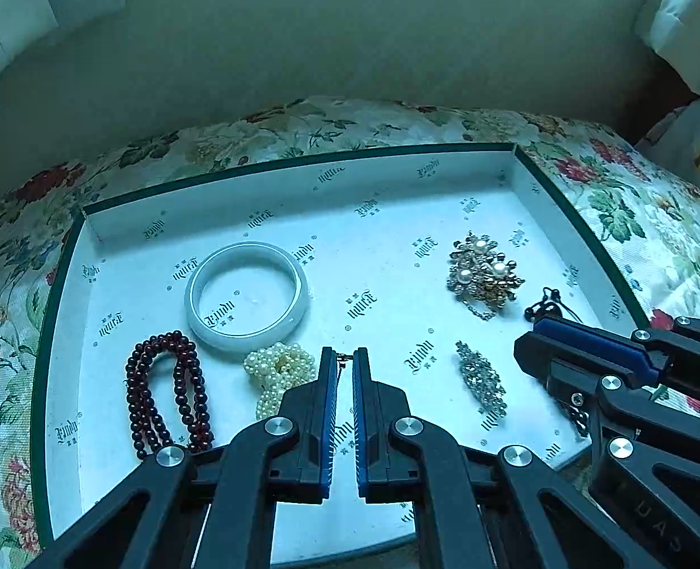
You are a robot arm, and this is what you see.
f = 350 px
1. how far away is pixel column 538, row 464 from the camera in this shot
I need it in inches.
About 2.4 inches.
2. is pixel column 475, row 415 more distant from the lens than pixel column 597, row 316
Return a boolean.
False
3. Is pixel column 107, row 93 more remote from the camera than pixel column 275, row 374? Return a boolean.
True
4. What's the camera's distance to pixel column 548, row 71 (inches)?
About 16.5 inches.
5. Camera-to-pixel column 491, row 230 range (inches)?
About 9.0 inches.
